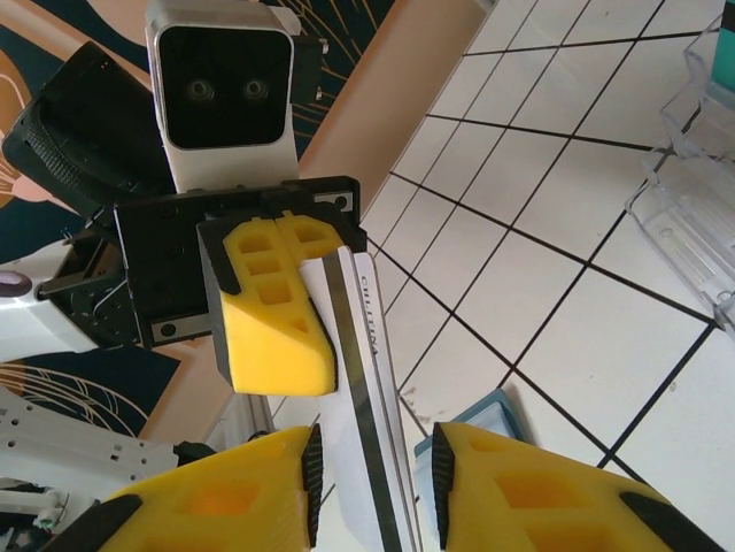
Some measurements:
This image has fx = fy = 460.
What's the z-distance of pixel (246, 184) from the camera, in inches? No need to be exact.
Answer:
Around 7 inches
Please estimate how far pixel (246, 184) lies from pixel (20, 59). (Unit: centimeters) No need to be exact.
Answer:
Around 60 centimeters
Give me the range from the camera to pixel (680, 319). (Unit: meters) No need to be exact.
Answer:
Around 0.28 meters
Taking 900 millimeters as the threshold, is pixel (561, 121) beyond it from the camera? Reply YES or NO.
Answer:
NO
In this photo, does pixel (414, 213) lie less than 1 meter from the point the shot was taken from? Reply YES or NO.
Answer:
YES
